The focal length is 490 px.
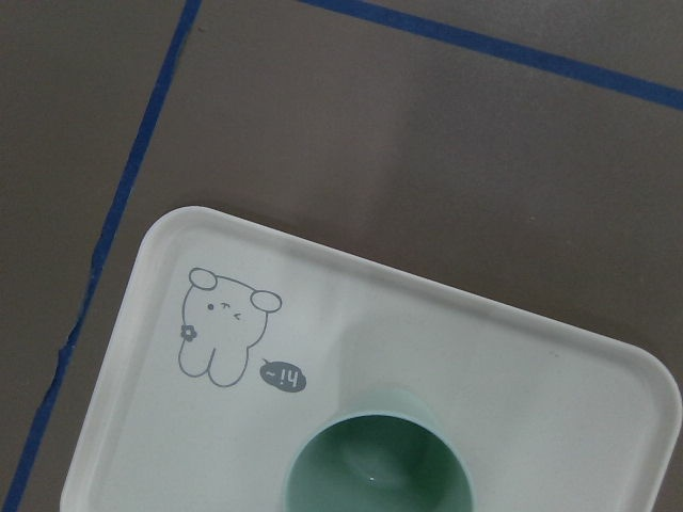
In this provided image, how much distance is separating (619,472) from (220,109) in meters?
0.305

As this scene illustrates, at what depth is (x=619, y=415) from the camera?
263 millimetres

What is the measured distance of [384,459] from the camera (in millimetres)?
271

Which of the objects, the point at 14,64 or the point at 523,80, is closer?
the point at 523,80

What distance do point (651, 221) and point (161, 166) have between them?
0.284m

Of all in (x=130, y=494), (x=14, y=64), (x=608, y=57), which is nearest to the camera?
(x=608, y=57)

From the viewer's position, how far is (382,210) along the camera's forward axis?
0.938ft

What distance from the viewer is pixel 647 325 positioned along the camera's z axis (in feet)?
0.870

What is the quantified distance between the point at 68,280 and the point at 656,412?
1.146ft

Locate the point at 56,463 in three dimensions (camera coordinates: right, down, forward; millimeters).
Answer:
(-179, 131, 307)

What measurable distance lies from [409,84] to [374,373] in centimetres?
16.8

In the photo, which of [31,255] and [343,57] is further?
[31,255]

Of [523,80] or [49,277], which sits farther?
[49,277]

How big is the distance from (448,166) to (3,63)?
0.296 meters

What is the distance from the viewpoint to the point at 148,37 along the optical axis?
0.308 meters

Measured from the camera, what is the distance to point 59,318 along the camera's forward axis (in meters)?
0.311

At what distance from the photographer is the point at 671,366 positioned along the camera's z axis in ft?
0.863

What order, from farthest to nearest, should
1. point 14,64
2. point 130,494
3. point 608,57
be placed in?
1. point 14,64
2. point 130,494
3. point 608,57

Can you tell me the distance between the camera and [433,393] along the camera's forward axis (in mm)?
276

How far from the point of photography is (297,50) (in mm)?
295

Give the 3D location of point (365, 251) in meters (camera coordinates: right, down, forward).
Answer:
(0.014, -0.002, 0.287)

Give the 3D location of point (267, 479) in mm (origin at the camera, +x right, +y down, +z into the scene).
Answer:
(-44, 132, 289)

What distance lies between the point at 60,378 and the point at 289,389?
0.148m
